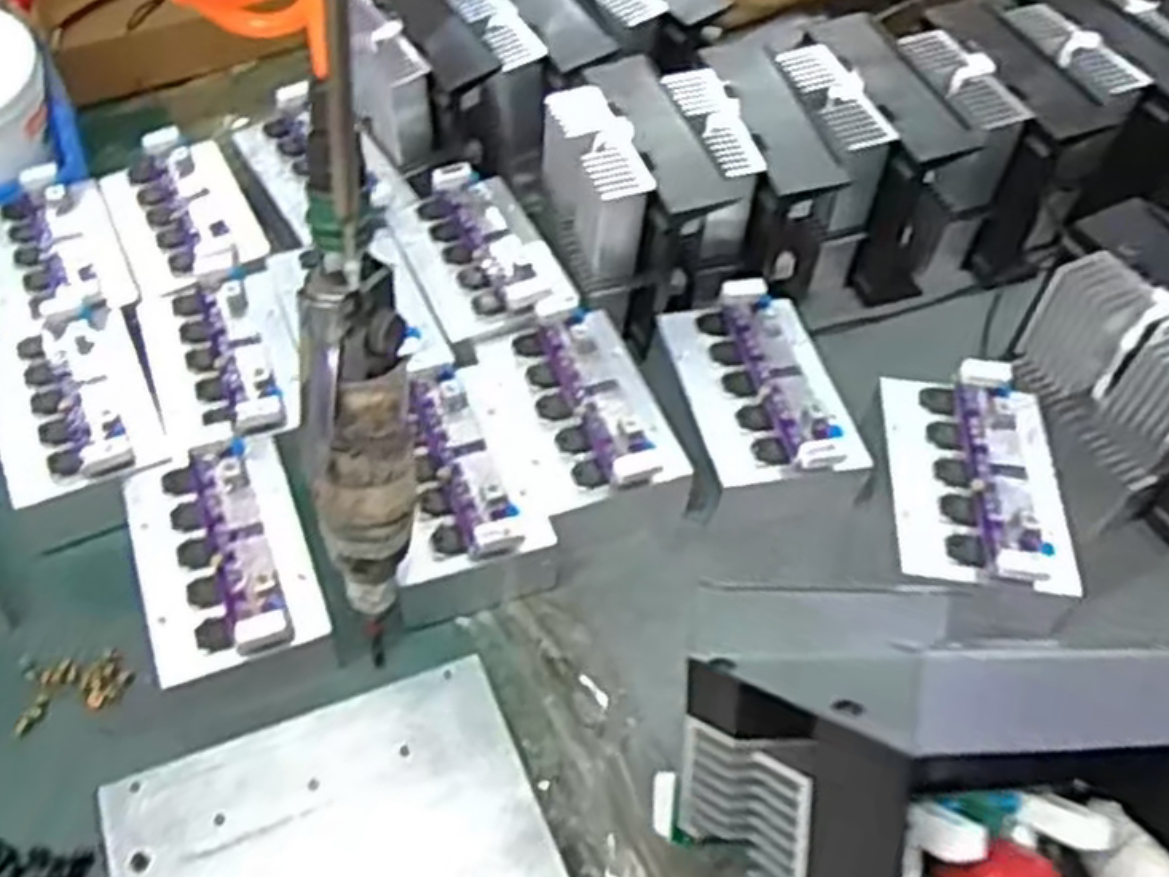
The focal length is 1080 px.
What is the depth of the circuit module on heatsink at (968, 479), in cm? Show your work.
Opposite edges: (977, 359), (977, 585)
True size ≈ 11.4 cm
Size in the image = 585 - 359 = 226 px
Distance from the camera = focal length × true size / size in the image = 1080 × 11.4 / 226 = 54.5 cm
